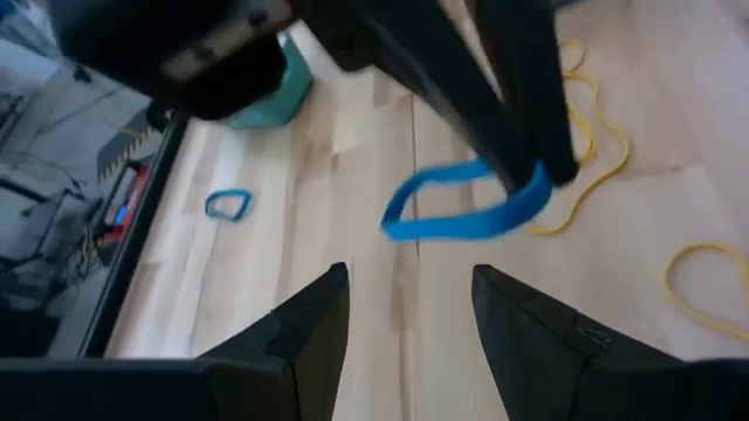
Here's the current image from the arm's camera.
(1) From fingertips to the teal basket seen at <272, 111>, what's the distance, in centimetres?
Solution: 35.5
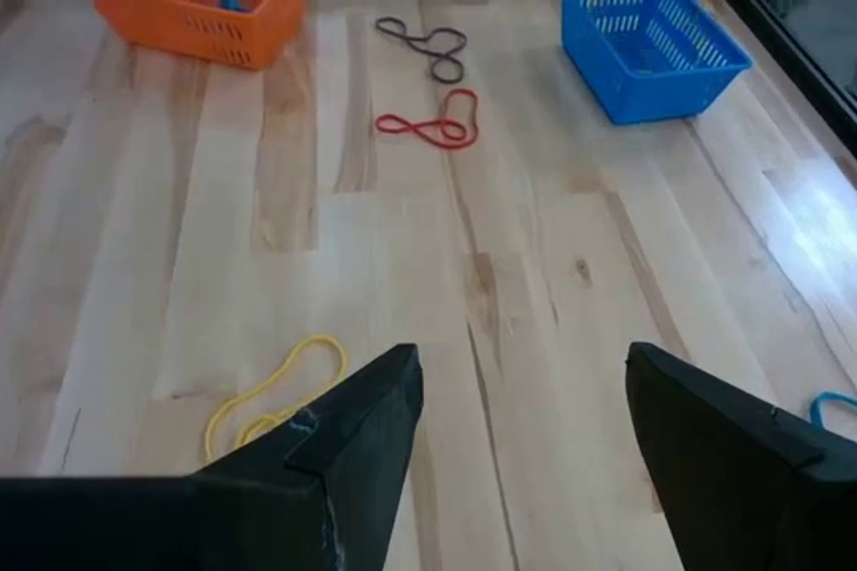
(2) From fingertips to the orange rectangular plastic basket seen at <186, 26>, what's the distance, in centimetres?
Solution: 44.1
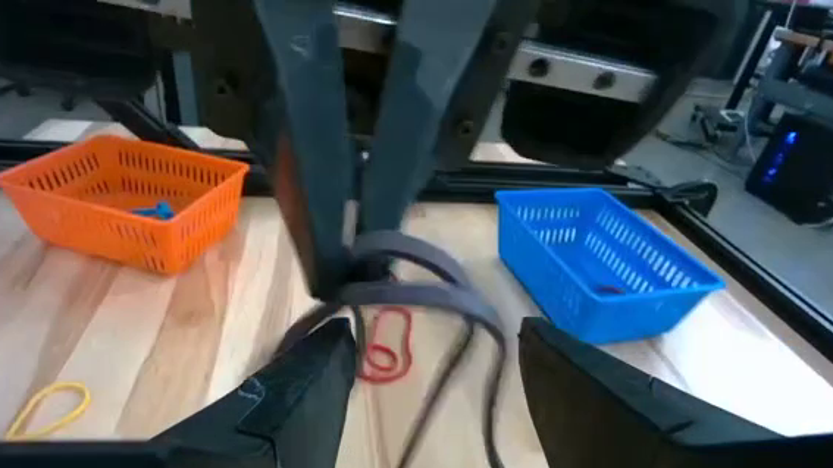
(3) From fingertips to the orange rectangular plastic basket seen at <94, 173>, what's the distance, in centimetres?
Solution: 43.4
